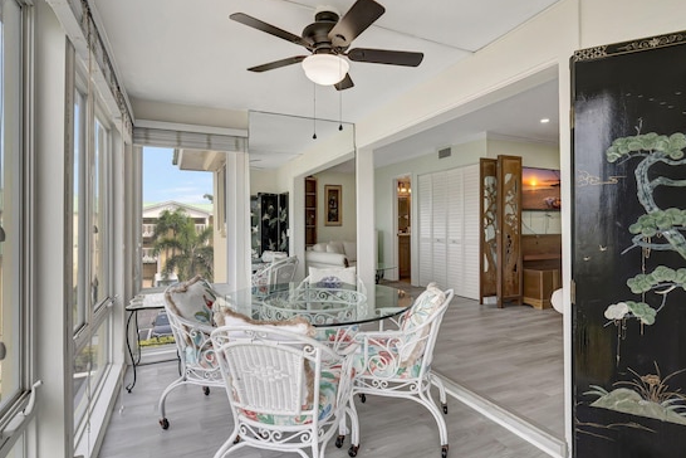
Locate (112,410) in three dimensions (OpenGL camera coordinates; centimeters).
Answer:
(-158, -125, -259)

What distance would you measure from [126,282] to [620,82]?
3802 mm

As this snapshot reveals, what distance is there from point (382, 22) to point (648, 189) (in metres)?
1.72

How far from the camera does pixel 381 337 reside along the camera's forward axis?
2143 mm

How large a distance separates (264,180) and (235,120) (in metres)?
0.69

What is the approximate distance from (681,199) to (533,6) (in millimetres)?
1338

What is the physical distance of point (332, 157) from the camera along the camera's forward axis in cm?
449

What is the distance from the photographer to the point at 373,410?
2.56 m

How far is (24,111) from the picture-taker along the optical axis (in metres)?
1.46

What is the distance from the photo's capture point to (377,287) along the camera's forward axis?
3394mm

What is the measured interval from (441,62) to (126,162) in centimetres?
288

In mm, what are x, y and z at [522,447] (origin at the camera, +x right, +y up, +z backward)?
(1042, -1265, -2087)

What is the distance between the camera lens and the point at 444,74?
117 inches

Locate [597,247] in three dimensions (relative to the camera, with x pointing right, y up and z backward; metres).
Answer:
(1.20, -0.09, -1.69)

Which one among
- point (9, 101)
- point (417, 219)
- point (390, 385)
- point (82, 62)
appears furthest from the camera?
point (417, 219)

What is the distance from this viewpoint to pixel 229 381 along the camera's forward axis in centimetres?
164

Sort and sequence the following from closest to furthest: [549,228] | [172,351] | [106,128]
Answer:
[106,128] → [172,351] → [549,228]

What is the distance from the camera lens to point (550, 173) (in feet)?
20.2

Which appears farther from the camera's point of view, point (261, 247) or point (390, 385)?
point (261, 247)

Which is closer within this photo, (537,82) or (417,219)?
(537,82)

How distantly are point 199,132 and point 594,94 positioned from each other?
3.38 meters

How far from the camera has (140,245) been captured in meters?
3.65

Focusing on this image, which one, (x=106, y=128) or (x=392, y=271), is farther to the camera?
(x=392, y=271)
